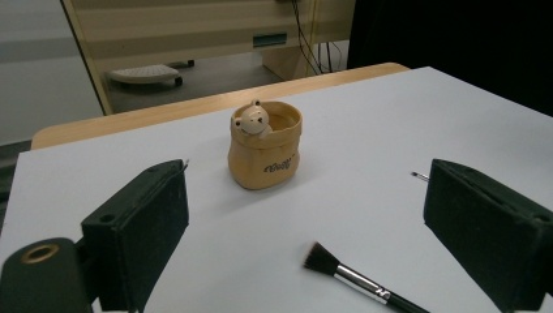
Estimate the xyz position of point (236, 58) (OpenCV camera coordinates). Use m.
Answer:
(-0.340, -0.831, 2.383)

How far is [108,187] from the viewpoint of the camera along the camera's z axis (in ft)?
1.057

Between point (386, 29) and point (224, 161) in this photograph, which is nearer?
point (224, 161)

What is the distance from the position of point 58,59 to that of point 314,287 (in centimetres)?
139.5

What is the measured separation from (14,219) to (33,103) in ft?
4.017

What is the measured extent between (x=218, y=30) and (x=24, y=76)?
0.838m

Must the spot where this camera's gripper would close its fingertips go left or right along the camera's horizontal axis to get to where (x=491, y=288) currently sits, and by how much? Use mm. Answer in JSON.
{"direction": "right", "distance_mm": 44}

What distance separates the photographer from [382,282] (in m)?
0.248

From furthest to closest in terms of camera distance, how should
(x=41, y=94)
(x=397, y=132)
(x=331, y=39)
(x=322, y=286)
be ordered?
(x=331, y=39), (x=41, y=94), (x=397, y=132), (x=322, y=286)

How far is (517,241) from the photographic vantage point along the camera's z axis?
6.2 centimetres

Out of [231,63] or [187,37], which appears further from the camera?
[231,63]

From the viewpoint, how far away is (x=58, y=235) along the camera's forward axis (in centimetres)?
27.0

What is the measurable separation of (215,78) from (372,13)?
111.3 cm

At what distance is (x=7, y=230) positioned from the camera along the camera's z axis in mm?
272

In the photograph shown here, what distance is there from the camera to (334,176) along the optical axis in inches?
13.96

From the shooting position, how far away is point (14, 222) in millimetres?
280

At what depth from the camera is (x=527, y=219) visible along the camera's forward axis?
0.198 feet

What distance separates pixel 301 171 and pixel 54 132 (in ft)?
1.269

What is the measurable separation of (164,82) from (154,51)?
62.3 centimetres

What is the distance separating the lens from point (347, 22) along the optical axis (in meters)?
1.788

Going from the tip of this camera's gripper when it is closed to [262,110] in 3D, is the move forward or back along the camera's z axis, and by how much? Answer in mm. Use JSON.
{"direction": "forward", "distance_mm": 161}

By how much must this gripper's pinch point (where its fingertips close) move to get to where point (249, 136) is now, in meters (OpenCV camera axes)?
(-0.037, -0.028, 0.172)

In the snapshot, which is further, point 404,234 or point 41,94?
point 41,94

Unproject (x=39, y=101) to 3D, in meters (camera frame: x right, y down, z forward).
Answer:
(-1.009, -0.236, 1.194)

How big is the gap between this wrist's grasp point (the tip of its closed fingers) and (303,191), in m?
0.223

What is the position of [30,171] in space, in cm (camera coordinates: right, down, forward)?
(-29.5, 1.8, 33.6)

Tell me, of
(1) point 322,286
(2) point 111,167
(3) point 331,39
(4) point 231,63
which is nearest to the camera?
(1) point 322,286
